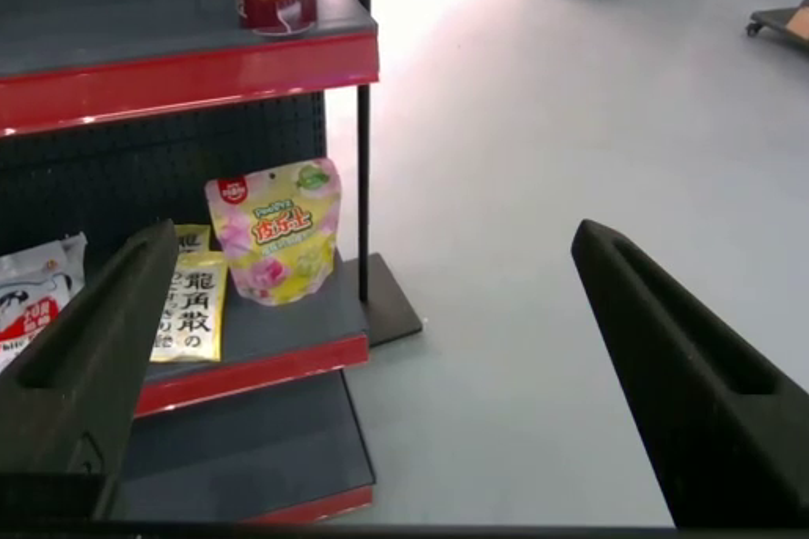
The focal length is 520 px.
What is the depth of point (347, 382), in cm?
122.2
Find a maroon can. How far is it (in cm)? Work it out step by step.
Location: (277, 3)
Opposite edges: (237, 4), (316, 4)
Apparent span = 316 - 237 = 79 px
Actual span ≈ 6.1 cm
Depth = focal length * actual span / apparent span = 520 * 6.1 / 79 = 40.2 cm
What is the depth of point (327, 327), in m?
0.732
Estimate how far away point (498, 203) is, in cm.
167.0
